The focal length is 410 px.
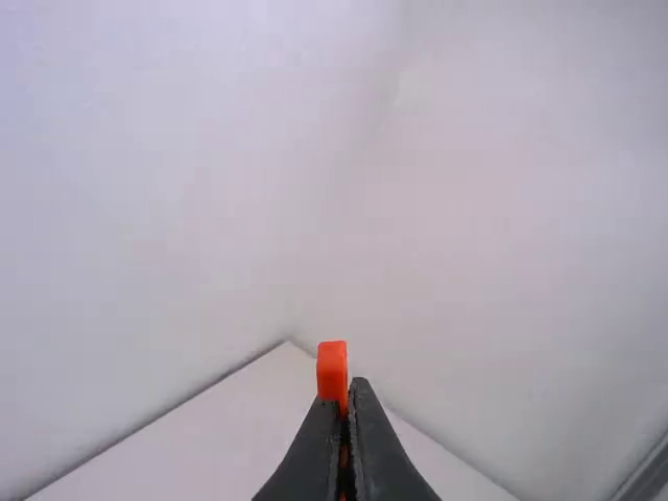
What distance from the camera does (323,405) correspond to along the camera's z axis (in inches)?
3.08

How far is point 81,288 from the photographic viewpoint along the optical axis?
428 millimetres

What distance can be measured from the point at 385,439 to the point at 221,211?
0.555 metres

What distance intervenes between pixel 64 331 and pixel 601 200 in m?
0.879

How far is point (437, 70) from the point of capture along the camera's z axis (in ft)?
2.833

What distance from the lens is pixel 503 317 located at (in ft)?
2.816

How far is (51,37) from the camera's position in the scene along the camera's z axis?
31.3cm

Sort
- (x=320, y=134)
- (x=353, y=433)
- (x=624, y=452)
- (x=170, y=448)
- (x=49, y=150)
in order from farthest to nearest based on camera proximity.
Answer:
(x=624, y=452)
(x=320, y=134)
(x=170, y=448)
(x=49, y=150)
(x=353, y=433)

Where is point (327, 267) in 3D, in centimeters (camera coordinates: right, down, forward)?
(-3.9, 3.3, 101.3)

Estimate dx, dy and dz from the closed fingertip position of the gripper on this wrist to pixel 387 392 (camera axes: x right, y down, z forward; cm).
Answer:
(10.7, 29.9, 88.5)

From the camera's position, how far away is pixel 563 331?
0.815 meters

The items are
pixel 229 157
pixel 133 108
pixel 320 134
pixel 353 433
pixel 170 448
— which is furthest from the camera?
pixel 320 134

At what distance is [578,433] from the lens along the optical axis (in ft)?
2.694

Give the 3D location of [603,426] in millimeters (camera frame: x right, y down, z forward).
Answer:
(518, 342, 802)

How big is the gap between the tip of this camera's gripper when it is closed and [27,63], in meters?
0.368

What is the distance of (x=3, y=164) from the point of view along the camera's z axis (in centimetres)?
31.5

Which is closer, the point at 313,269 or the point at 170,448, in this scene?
the point at 170,448

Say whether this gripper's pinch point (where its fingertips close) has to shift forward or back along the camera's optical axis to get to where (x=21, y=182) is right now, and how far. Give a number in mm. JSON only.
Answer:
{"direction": "forward", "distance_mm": 234}

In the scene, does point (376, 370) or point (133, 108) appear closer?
point (133, 108)

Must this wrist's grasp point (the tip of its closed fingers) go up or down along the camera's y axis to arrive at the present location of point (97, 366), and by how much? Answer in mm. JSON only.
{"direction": "down", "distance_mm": 107}

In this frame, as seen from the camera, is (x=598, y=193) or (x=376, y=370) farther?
(x=376, y=370)

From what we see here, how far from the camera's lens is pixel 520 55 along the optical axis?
2.618ft

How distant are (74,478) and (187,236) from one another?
349 millimetres

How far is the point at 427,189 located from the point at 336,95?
0.304 meters

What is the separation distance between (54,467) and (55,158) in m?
0.419

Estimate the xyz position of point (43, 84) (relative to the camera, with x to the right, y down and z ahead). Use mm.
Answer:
(-238, -135, 320)

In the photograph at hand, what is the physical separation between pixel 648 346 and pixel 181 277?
83.7 cm
